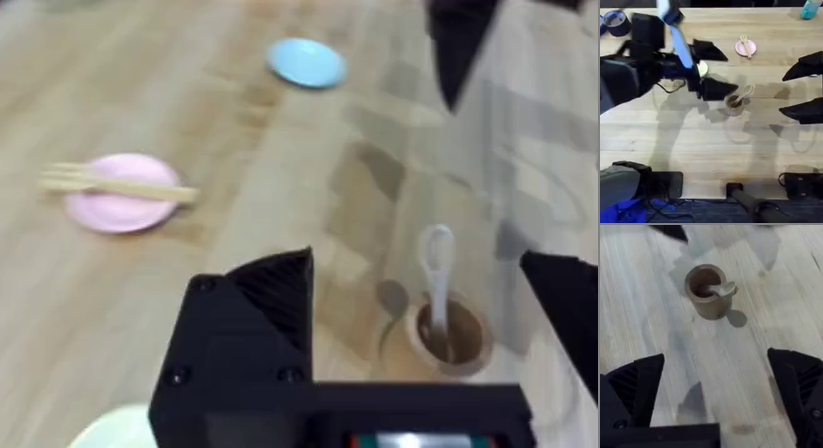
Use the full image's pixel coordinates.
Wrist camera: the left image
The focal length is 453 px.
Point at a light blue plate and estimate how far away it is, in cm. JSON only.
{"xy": [304, 61], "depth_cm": 50.8}
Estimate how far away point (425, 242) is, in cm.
39.6
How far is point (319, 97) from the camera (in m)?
0.484
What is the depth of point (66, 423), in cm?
27.2
